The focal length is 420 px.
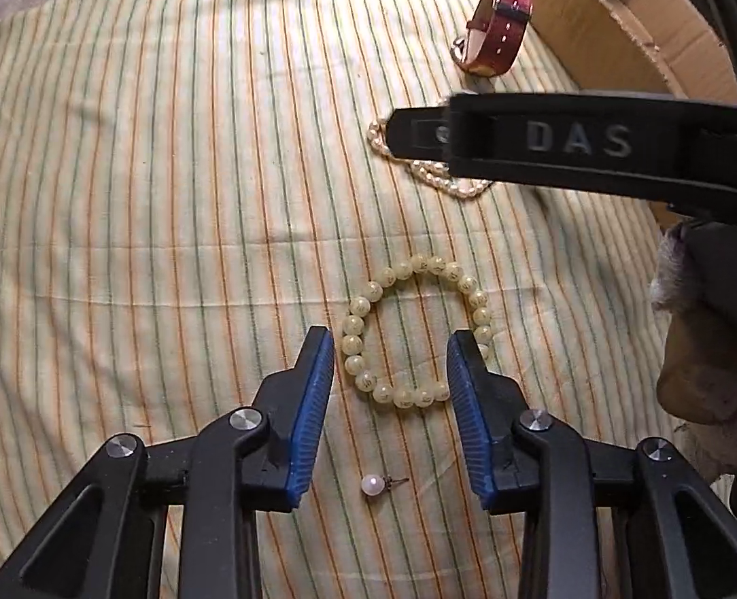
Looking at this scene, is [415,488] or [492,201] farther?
[492,201]

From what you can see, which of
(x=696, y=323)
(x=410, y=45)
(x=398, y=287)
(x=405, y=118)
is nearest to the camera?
(x=696, y=323)

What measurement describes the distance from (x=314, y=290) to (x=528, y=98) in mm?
106

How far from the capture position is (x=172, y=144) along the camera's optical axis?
0.503 ft

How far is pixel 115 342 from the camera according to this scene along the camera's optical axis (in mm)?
134

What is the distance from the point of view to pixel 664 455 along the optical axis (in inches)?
2.57

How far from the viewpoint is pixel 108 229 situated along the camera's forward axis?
0.461ft

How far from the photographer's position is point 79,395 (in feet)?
0.414

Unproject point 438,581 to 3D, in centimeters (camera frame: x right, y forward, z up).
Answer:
(2.7, 14.3, -11.8)

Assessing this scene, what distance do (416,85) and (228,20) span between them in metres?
0.105

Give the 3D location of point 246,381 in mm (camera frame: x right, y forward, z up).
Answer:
(-44, 145, -30)

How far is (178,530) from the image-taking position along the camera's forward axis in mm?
126

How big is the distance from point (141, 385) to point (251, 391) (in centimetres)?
4.1

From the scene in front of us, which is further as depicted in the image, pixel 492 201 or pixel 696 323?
pixel 492 201

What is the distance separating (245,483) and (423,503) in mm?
101

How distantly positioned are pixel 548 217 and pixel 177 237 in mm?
167

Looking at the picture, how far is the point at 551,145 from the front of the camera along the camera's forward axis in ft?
0.238

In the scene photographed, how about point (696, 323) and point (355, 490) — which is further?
point (355, 490)

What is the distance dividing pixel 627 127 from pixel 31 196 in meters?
0.205

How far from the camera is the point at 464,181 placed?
0.590ft

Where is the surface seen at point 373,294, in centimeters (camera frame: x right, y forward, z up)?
(0.2, 15.9, 0.2)

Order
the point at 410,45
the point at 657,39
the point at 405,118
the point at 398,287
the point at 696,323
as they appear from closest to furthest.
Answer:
the point at 696,323 < the point at 405,118 < the point at 398,287 < the point at 410,45 < the point at 657,39

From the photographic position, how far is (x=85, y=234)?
0.137 m
